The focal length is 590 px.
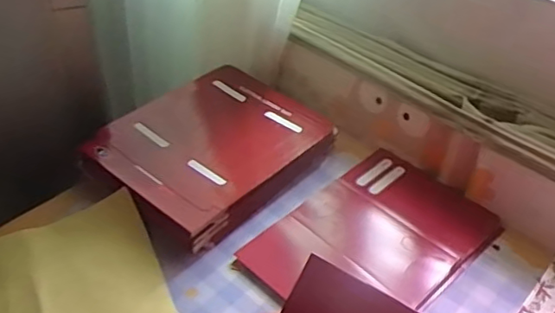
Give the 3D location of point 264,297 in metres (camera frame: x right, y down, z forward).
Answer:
(-0.014, 0.147, 0.618)

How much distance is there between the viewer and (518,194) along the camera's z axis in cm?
65.1

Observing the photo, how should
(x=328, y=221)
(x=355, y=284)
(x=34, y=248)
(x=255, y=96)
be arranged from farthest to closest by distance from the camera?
1. (x=255, y=96)
2. (x=328, y=221)
3. (x=34, y=248)
4. (x=355, y=284)

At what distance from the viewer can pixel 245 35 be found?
2.769 ft

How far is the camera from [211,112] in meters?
0.794

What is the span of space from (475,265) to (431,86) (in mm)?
219

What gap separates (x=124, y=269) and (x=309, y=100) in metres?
0.374

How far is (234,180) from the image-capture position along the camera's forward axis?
0.707 m

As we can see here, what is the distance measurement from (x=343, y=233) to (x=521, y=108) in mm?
258

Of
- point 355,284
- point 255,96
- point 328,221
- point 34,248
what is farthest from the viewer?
point 255,96

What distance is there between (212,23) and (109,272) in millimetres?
410

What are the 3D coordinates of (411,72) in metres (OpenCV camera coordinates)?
(0.168, -0.106, 0.740)

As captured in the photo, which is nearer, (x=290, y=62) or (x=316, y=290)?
(x=316, y=290)

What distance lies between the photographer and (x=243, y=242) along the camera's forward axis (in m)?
0.647

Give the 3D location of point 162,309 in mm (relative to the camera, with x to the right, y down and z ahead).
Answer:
(-113, 149, 578)

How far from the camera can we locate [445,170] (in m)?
0.730

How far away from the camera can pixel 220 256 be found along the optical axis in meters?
0.632

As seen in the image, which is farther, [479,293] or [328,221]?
[328,221]

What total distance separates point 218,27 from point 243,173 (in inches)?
10.02

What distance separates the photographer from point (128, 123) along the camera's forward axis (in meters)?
0.728

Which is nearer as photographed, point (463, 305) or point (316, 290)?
point (316, 290)

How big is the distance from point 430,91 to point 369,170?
0.122 metres

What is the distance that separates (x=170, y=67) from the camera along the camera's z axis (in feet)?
3.092
